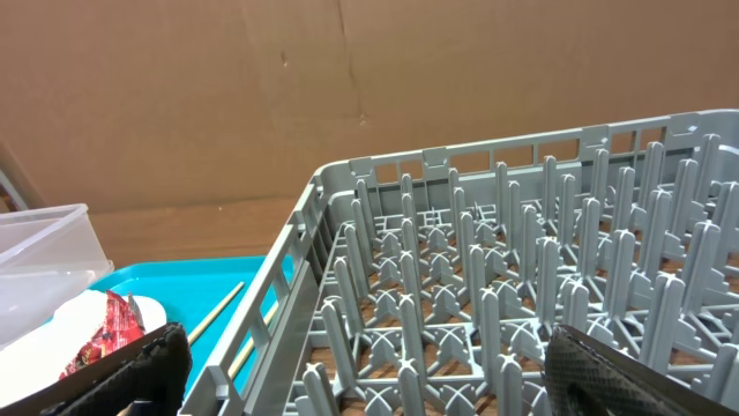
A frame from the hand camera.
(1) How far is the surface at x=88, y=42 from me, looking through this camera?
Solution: 0.629 m
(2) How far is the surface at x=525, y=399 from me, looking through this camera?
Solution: 0.242 m
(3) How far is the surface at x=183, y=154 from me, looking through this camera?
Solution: 0.692 m
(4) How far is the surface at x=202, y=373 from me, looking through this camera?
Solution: 0.203 m
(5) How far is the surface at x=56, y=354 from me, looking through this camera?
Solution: 0.372 m
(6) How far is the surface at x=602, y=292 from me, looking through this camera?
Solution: 0.323 m
